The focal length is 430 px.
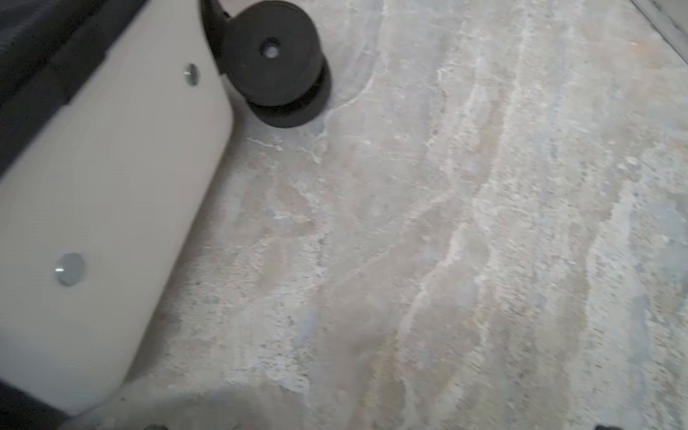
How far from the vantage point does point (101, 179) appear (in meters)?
0.156

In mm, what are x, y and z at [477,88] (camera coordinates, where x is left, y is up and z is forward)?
(-88, 78, 270)

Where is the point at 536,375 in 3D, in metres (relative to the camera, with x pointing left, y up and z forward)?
(-0.078, -0.060, 0.168)

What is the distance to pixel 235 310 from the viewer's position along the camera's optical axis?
0.208 metres

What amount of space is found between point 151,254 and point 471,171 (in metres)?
0.161

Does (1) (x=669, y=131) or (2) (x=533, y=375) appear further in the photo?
(1) (x=669, y=131)

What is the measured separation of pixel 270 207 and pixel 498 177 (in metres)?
0.126

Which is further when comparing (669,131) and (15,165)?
(669,131)

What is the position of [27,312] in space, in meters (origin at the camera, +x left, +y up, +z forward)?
(0.090, -0.026, 0.134)

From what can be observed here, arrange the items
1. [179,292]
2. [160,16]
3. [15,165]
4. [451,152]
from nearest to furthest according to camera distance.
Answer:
[15,165] < [160,16] < [179,292] < [451,152]

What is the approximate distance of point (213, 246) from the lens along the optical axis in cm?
23.0

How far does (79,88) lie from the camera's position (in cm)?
13.8

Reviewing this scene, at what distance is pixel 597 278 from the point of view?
187 mm

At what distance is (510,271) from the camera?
0.640ft

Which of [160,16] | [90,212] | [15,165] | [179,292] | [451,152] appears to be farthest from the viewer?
[451,152]

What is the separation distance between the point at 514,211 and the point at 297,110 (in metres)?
0.137

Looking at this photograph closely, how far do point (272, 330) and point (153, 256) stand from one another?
5.8 centimetres

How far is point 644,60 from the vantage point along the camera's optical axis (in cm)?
26.4

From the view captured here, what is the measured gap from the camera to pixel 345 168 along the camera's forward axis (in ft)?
0.811

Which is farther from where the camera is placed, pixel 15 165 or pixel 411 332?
pixel 411 332

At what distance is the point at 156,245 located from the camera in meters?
0.187

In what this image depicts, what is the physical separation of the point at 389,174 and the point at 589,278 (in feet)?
0.367

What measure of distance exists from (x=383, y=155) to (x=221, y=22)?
0.379 ft
